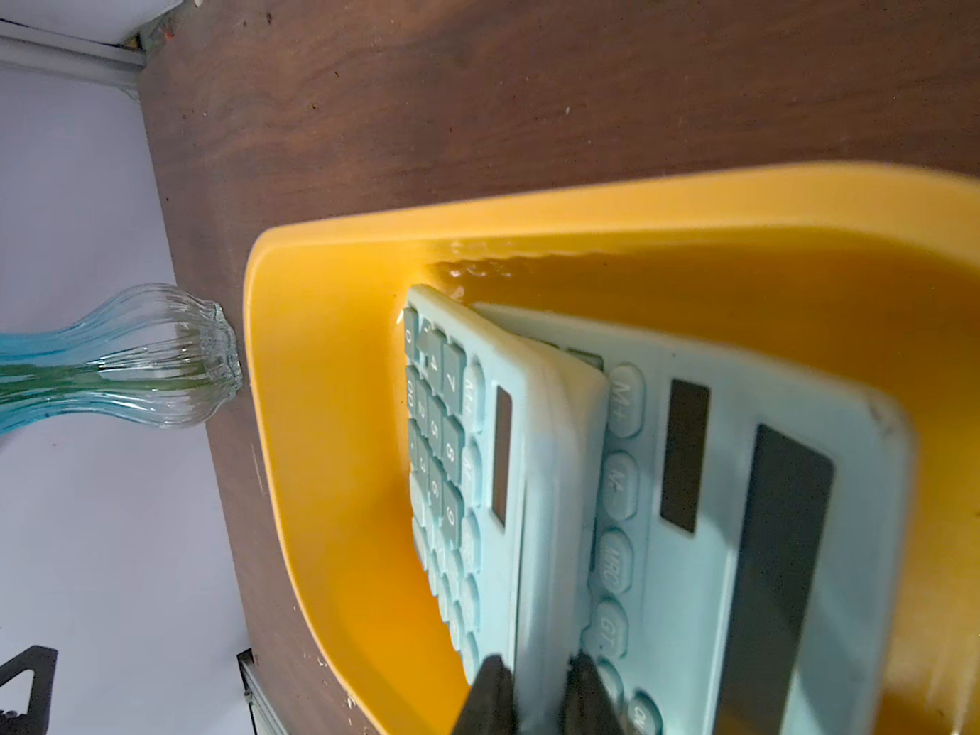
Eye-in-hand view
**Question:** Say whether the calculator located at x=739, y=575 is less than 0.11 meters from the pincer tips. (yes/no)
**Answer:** yes

